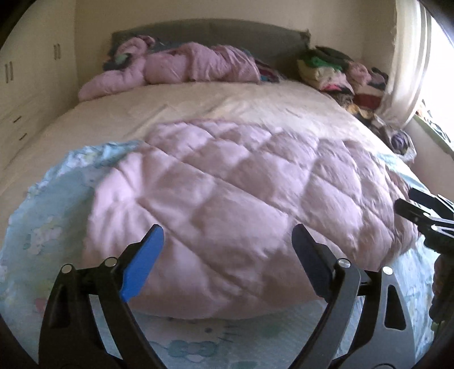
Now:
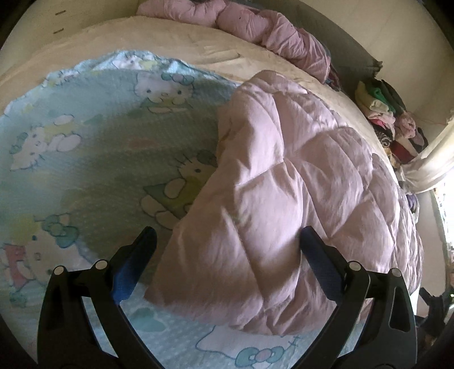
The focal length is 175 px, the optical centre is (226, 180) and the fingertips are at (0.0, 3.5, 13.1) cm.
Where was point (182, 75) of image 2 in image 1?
[113, 155]
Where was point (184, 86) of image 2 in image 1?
[110, 166]
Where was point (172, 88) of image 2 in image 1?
[105, 171]
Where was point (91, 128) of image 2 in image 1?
[65, 219]
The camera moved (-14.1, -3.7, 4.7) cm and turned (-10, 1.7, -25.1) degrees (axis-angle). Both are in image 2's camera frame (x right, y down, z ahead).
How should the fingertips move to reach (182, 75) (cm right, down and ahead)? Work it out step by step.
Same point in image 1: (113, 155)
Lens distortion: too large to triangulate
Depth by eye ≈ 23.3 cm
Right of the camera ≈ -6.9 cm
Down from the camera ≈ -16.6 cm
From the fingertips = (right, down, depth) - fingertips = (-6.9, -16.6, 23.3) - (0.0, 3.5, 13.1) = (-6.9, -20.1, 10.2) cm
Between the fingers? no
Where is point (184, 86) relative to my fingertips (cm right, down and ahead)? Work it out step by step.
Same point in image 1: (110, 166)
Lens distortion: too large to triangulate
Depth by eye ≈ 24.0 cm
Right of the camera ≈ -6.6 cm
Down from the camera ≈ -14.8 cm
From the fingertips = (right, down, depth) - fingertips = (-6.6, -14.8, 24.0) - (0.0, 3.5, 13.1) = (-6.6, -18.3, 10.9) cm
Between the fingers? no
